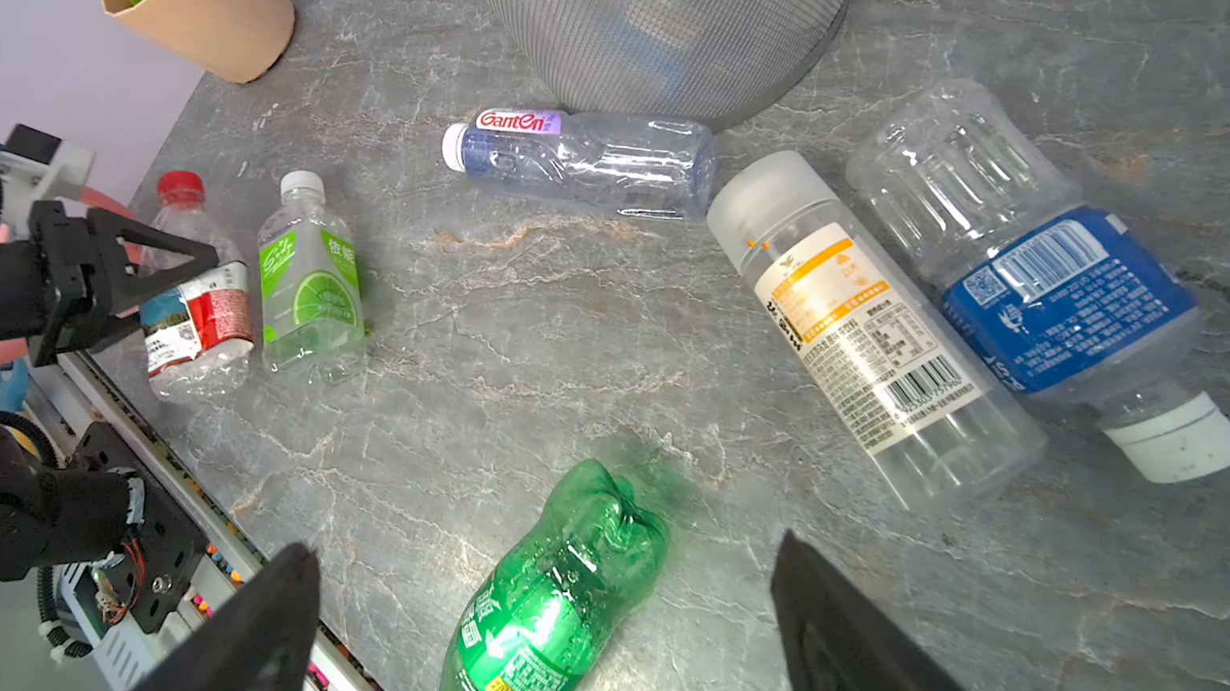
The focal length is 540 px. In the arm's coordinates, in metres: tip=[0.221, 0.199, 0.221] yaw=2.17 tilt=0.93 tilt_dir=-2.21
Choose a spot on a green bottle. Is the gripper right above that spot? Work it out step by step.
Green bottle: at (576, 575)
Spot straight below the gripper: (708, 525)
Offset right in the image ≈ -0.052 m
Offset up in the image ≈ -0.017 m
Image right, in the arm's axes = (cos(yaw), sin(yaw)) = (cos(2.17), sin(2.17)) = (-0.564, 0.826)
Image up, in the arm's axes = (-sin(yaw), cos(yaw)) = (-0.826, -0.564)
Move = offset right * image right + offset up * image up = -0.052 * (-0.564, 0.826) + (-0.017) * (-0.826, -0.564) = (0.043, -0.033) m
New position = tip + move = (0.221, 0.199) + (0.043, -0.033) = (0.264, 0.166) m
Distance to move = sqrt(0.043^2 + (-0.033)^2) = 0.054 m
Lined up (within 0.02 m)? 0.054 >= 0.02, so no
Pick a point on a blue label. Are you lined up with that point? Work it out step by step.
Blue label: at (1075, 290)
Spot straight below the gripper: (708, 525)
Offset right in the image ≈ 0.149 m
Offset up in the image ≈ 0.076 m
Image right, in the arm's axes = (cos(yaw), sin(yaw)) = (cos(2.17), sin(2.17)) = (-0.564, 0.826)
Image up, in the arm's axes = (-sin(yaw), cos(yaw)) = (-0.826, -0.564)
Move = offset right * image right + offset up * image up = 0.149 * (-0.564, 0.826) + 0.076 * (-0.826, -0.564) = (-0.147, 0.080) m
New position = tip + move = (0.221, 0.199) + (-0.147, 0.080) = (0.074, 0.279) m
Distance to move = sqrt((-0.147)^2 + 0.080^2) = 0.167 m
Lined up (within 0.02 m)? 0.167 >= 0.02, so no
